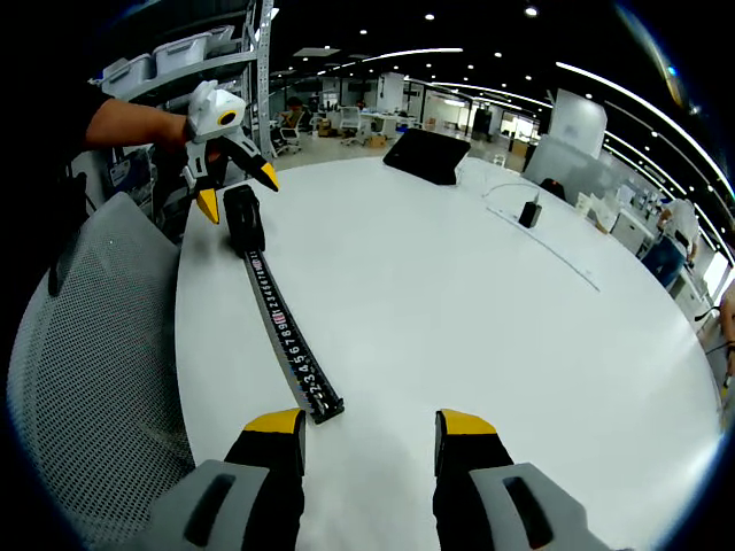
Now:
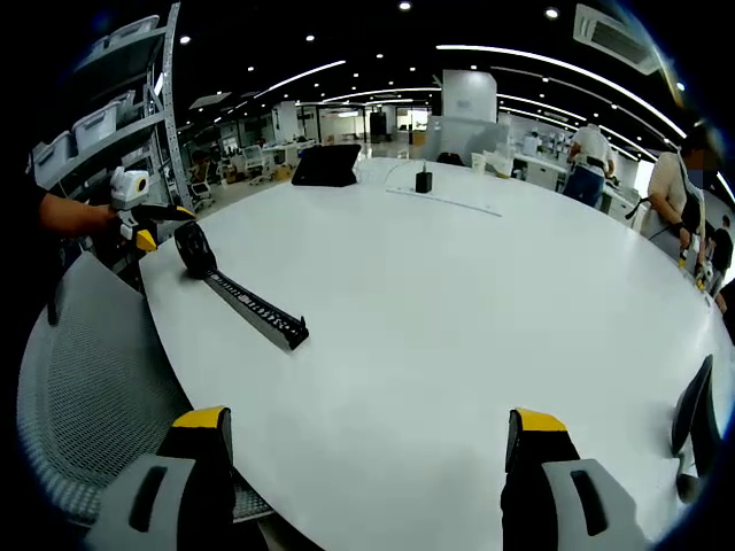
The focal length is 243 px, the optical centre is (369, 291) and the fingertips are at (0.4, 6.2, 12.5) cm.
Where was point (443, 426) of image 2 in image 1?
out of view
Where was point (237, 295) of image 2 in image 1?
[269, 301]
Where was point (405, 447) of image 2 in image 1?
out of view
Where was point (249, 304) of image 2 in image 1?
[278, 325]
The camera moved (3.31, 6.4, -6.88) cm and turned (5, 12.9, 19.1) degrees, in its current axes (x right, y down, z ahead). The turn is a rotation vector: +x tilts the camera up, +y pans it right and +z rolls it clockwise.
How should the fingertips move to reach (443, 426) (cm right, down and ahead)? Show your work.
Match in image 1: out of view, so can't triangulate
Depth by eye: about 15.1 cm
Right of the camera: about 5.4 cm
Down from the camera: about 9.8 cm
From the fingertips = (right, down, depth) - fingertips = (5.4, 9.8, 15.1) - (0.4, 6.2, 12.5) = (5.0, 3.6, 2.6) cm
Would the fingertips close on that exact spot? no
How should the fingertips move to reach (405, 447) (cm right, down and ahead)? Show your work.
Match in image 1: out of view, so can't triangulate
Depth by eye: about 14.1 cm
Right of the camera: about 2.5 cm
Down from the camera: about 10.7 cm
From the fingertips = (right, down, depth) - fingertips = (2.5, 10.7, 14.1) - (0.4, 6.2, 12.5) = (2.1, 4.5, 1.6) cm
Would the fingertips close on that exact spot? no
